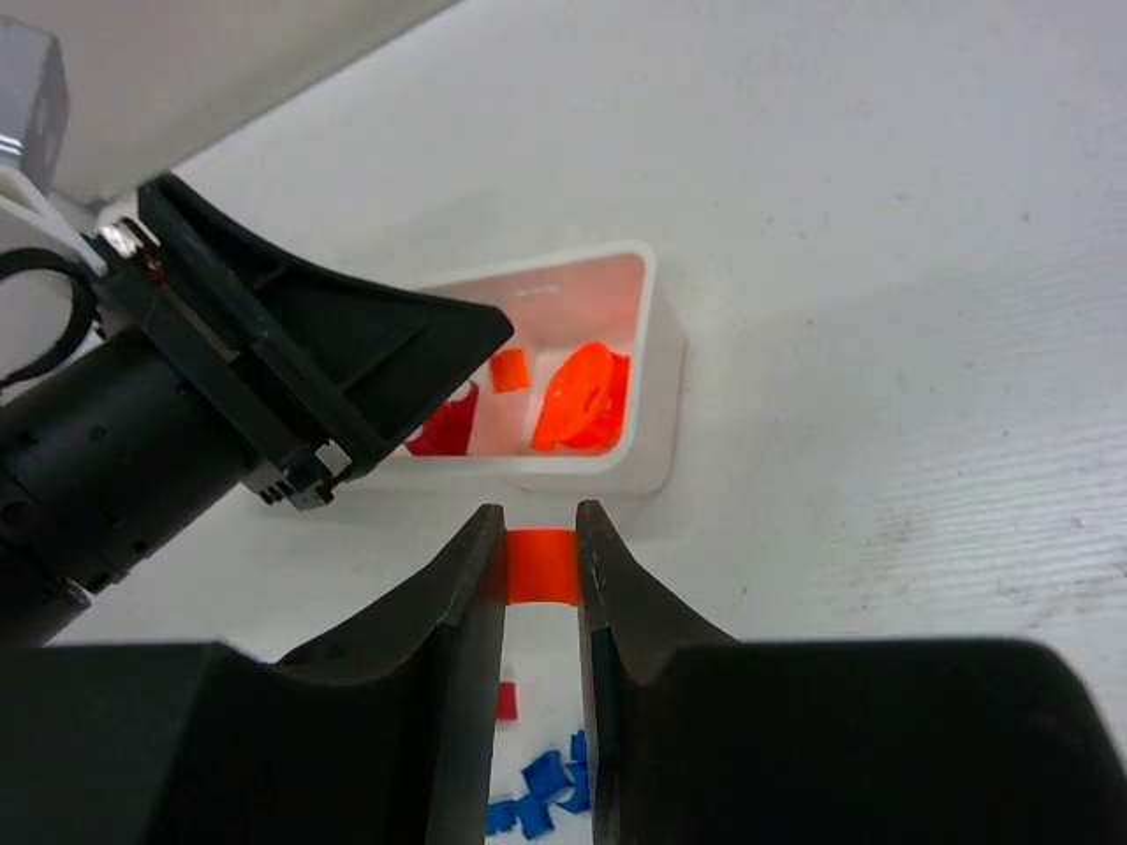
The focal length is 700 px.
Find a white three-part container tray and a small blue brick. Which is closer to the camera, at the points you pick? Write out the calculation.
White three-part container tray: at (566, 300), depth: about 31.9 cm
Small blue brick: at (546, 778), depth: about 27.9 cm
Compare the depths: 27.9 < 31.9
Closer to the camera: small blue brick
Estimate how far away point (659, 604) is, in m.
0.090
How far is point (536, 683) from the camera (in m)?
0.304
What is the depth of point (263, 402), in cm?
19.0
